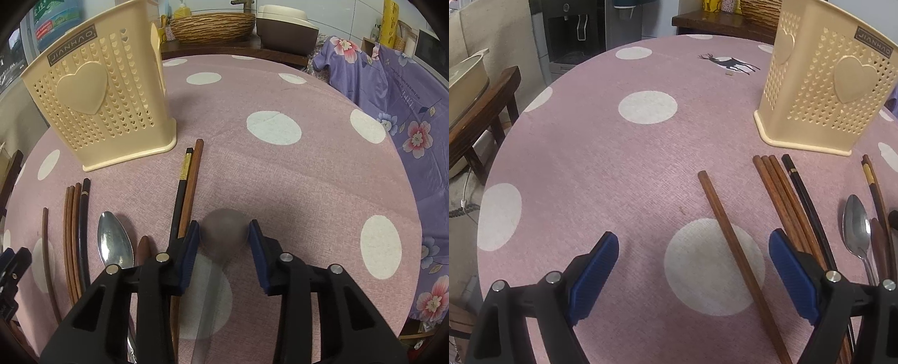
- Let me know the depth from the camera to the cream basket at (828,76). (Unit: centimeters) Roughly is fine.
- About 14 centimetres.
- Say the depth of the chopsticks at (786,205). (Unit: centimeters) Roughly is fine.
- Close to 16 centimetres.
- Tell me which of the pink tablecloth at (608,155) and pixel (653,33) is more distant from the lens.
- It would be pixel (653,33).
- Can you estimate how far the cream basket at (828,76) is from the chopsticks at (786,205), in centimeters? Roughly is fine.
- approx 12 centimetres
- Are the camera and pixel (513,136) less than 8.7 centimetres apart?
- no
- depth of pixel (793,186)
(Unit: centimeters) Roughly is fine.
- I'd estimate 18 centimetres.
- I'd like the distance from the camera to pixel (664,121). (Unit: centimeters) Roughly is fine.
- Roughly 23 centimetres.
